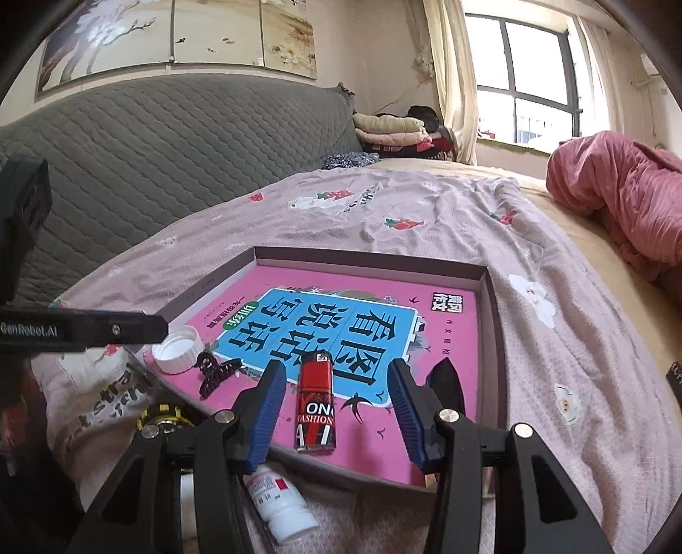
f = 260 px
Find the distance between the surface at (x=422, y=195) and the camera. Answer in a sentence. Looking through the camera, the surface at (x=422, y=195) is about 590 mm away.
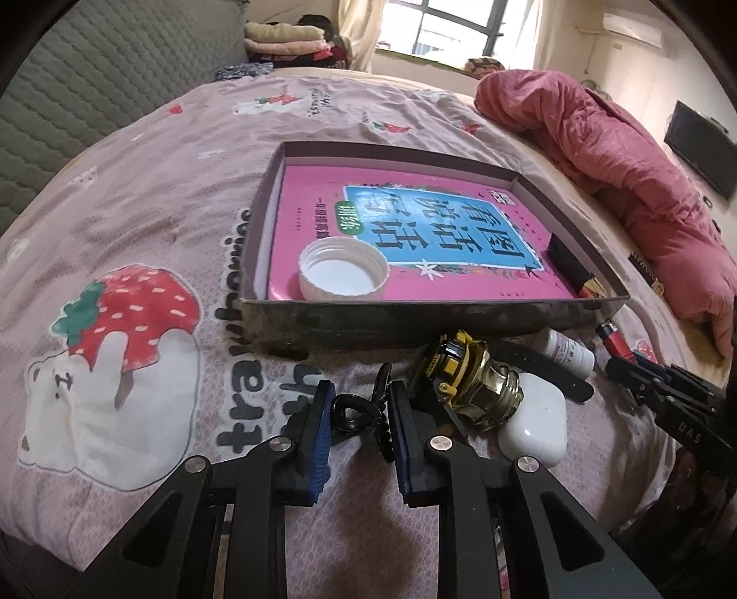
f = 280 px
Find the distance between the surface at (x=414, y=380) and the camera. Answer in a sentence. Looking through the camera, the surface at (x=414, y=380) is about 138 mm away.
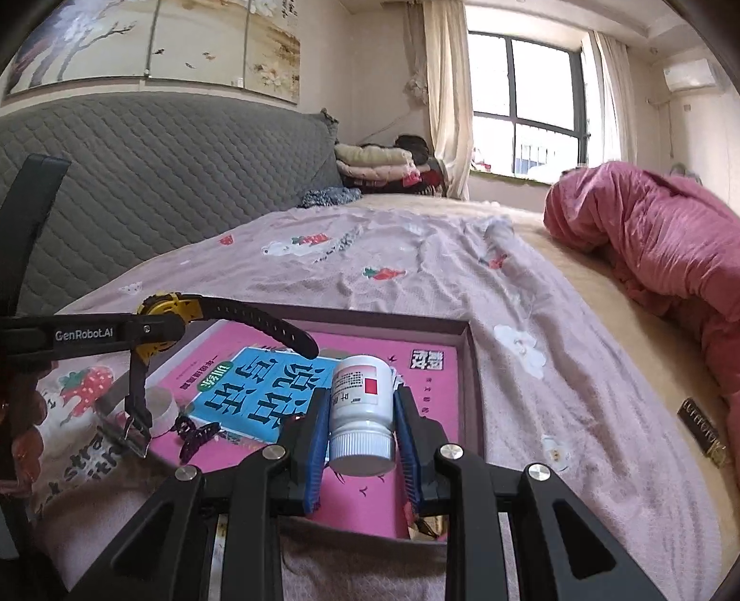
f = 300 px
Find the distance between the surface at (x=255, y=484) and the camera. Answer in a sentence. Looking through the camera, the surface at (x=255, y=484) is about 58 mm away.
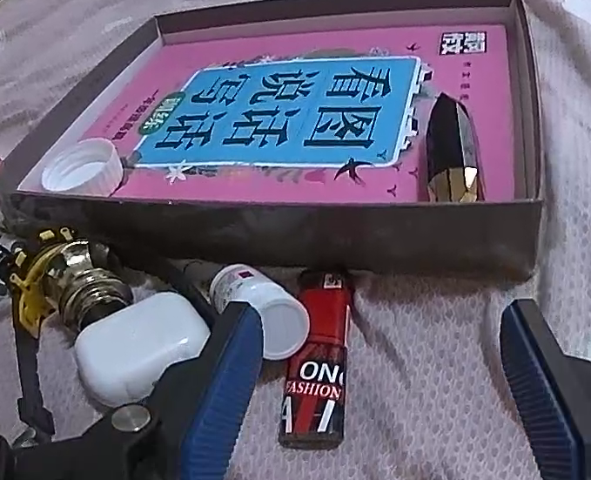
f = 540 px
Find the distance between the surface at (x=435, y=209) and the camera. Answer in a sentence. Looking through the camera, the surface at (x=435, y=209) is about 191 mm away.
